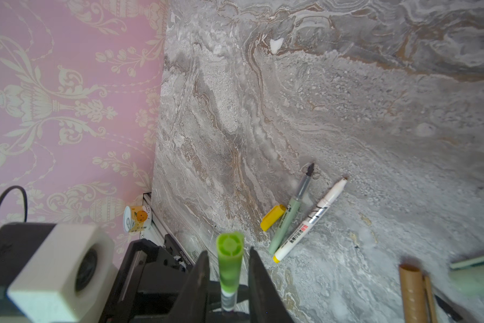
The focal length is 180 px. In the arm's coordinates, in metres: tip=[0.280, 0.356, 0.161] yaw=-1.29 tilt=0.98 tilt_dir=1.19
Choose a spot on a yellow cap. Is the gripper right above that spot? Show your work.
Yellow cap: pixel (277, 212)
Where the gripper would land: (330, 215)
Offset right in the image: about -0.058 m
Offset up in the image: about -0.005 m
Image right, in the arm's axes = (cos(yaw), sin(yaw)) = (cos(-1.29), sin(-1.29)) = (0.277, -0.961)
Image up, in the arm's axes = (-sin(yaw), cos(yaw)) = (0.961, 0.277)
Move = offset right * image right + offset up * image up = -0.058 * (0.277, -0.961) + (-0.005) * (0.961, 0.277) = (-0.021, 0.054) m
New position = tip + move = (0.280, 0.356) + (-0.021, 0.054) = (0.259, 0.410) m
Distance to move = sqrt((-0.021)^2 + 0.054^2) = 0.058 m
Lined up (within 0.02 m)? 0.058 >= 0.02, so no
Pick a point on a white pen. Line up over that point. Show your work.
White pen: pixel (325, 202)
Where the gripper would land: (330, 215)
Offset right in the image: about -0.001 m
Offset up in the image: about 0.014 m
Image right, in the arm's axes = (cos(yaw), sin(yaw)) = (cos(-1.29), sin(-1.29)) = (0.277, -0.961)
Image up, in the arm's axes = (-sin(yaw), cos(yaw)) = (0.961, 0.277)
Move = offset right * image right + offset up * image up = -0.001 * (0.277, -0.961) + 0.014 * (0.961, 0.277) = (0.013, 0.005) m
New position = tip + move = (0.280, 0.356) + (0.013, 0.005) = (0.293, 0.361) m
Distance to move = sqrt(0.013^2 + 0.005^2) = 0.014 m
Lined up before the move (within 0.02 m)? 0.014 < 0.02, so yes
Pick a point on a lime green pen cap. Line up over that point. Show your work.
Lime green pen cap: pixel (230, 241)
Where the gripper would land: (330, 215)
Offset right in the image: about 0.019 m, after correcting for the viewing angle (in raw pixels, the point is left of the landing spot)
Offset up in the image: about 0.018 m, after correcting for the viewing angle (in raw pixels, the point is below the landing spot)
Image right, in the arm's axes = (cos(yaw), sin(yaw)) = (cos(-1.29), sin(-1.29)) = (0.277, -0.961)
Image up, in the arm's axes = (-sin(yaw), cos(yaw)) = (0.961, 0.277)
Move = offset right * image right + offset up * image up = 0.019 * (0.277, -0.961) + 0.018 * (0.961, 0.277) = (0.023, -0.013) m
New position = tip + move = (0.280, 0.356) + (0.023, -0.013) = (0.303, 0.343) m
Distance to move = sqrt(0.023^2 + (-0.013)^2) = 0.026 m
Lined up before the move (within 0.02 m)? 0.026 >= 0.02, so no
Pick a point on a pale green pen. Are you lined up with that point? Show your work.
Pale green pen: pixel (294, 203)
Where the gripper would land: (330, 215)
Offset right in the image: about -0.034 m
Offset up in the image: about 0.009 m
Image right, in the arm's axes = (cos(yaw), sin(yaw)) = (cos(-1.29), sin(-1.29)) = (0.277, -0.961)
Image up, in the arm's axes = (-sin(yaw), cos(yaw)) = (0.961, 0.277)
Move = offset right * image right + offset up * image up = -0.034 * (0.277, -0.961) + 0.009 * (0.961, 0.277) = (-0.001, 0.035) m
New position = tip + move = (0.280, 0.356) + (-0.001, 0.035) = (0.279, 0.391) m
Distance to move = sqrt((-0.001)^2 + 0.035^2) = 0.035 m
Lined up (within 0.02 m)? 0.035 >= 0.02, so no
